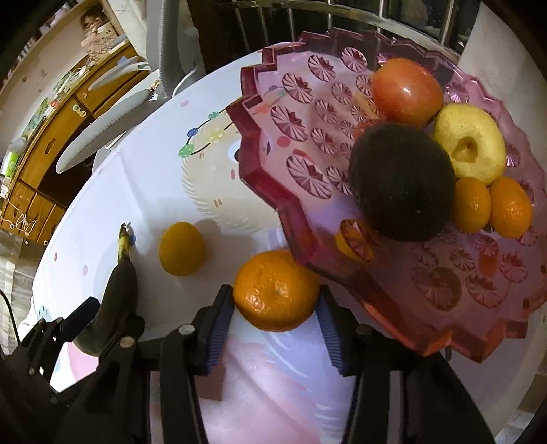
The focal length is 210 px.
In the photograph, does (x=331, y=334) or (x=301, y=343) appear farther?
(x=301, y=343)

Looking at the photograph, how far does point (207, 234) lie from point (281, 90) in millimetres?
116

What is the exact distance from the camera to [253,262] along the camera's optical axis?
10.8 cm

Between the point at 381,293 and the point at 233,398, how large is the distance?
12.6cm

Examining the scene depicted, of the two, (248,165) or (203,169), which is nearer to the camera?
(248,165)

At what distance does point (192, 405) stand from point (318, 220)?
7.6 centimetres

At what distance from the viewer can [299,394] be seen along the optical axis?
0.355 feet

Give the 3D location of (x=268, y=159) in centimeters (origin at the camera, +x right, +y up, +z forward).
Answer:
(-0.2, 3.2, 8.3)

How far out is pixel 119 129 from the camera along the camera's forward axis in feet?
0.844

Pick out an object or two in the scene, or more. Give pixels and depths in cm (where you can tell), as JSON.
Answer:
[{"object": "yellow apple", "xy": [470, 141]}, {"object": "tomato", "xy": [406, 91], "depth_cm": 10.2}, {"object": "small orange", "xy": [181, 247], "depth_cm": 12.4}, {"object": "pink glass fruit tray", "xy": [273, 178]}, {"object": "large orange", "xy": [277, 290], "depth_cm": 9.7}, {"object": "avocado", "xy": [400, 180], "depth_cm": 7.0}]

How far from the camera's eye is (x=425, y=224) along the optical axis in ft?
0.234

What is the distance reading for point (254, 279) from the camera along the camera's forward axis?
0.332ft

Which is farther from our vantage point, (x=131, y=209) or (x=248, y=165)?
(x=131, y=209)

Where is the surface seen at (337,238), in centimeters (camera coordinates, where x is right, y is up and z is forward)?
(2.4, -0.1, 7.8)

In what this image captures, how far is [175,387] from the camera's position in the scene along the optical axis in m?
0.046

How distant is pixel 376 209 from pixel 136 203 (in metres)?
0.202

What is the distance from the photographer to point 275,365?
4.61 inches

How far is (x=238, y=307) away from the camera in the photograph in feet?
0.340
